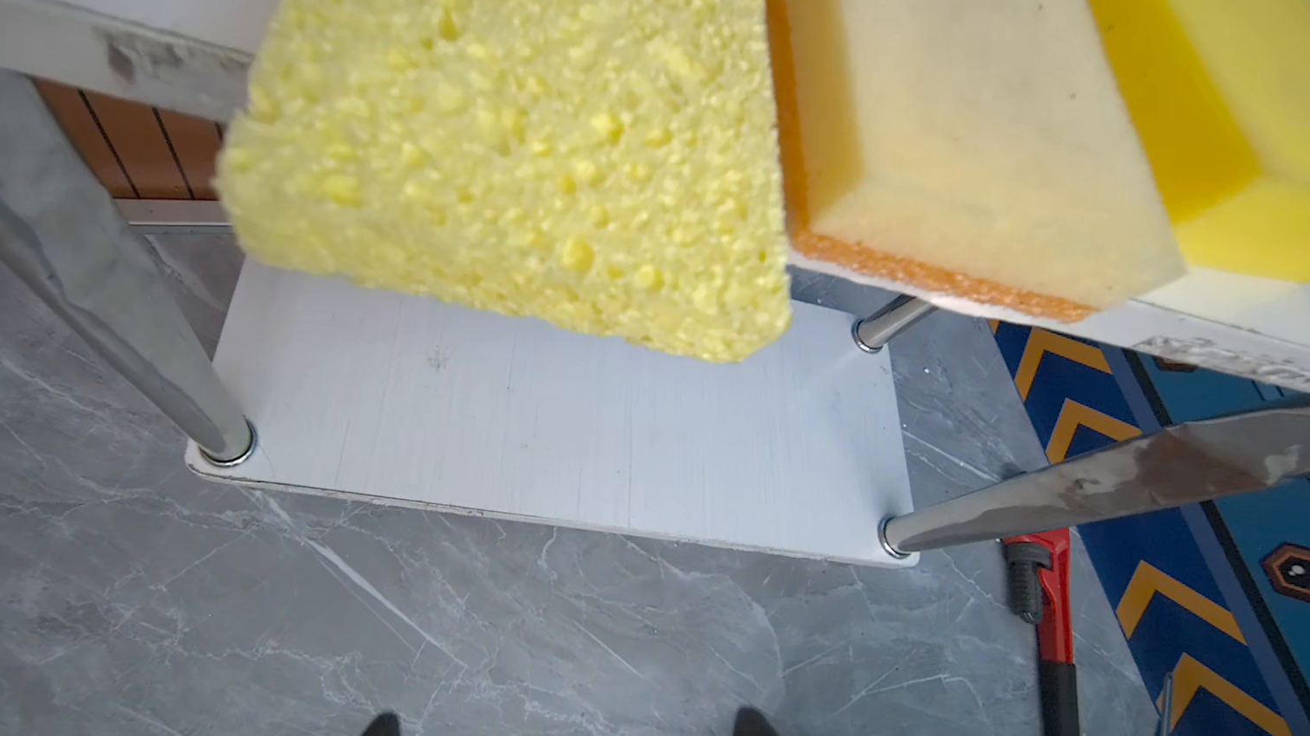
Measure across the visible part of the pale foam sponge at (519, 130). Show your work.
Real span ≈ 8.1 cm
Edge pixels: (230, 130), (775, 130)
Span in the image = 775 - 230 = 545 px
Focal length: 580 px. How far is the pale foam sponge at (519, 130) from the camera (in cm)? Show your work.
Depth = focal length * real span / span in the image = 580 * 8.1 / 545 = 8.6 cm
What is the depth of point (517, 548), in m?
0.420
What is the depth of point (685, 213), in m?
0.087
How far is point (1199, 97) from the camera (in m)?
0.128
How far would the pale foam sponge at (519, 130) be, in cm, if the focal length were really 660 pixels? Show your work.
Depth = focal length * real span / span in the image = 660 * 8.1 / 545 = 9.8 cm
